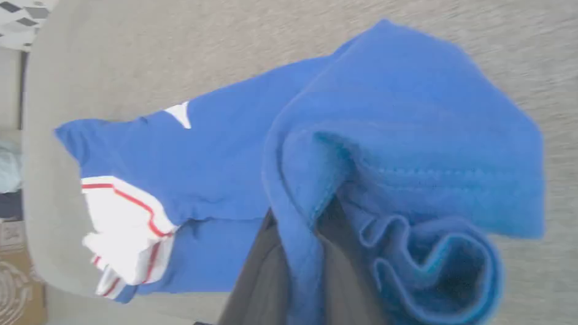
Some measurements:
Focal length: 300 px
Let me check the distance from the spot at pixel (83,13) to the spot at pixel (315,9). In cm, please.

35.2cm

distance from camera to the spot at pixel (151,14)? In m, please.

0.278m

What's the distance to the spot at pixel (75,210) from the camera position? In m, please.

0.386m

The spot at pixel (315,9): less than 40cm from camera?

yep

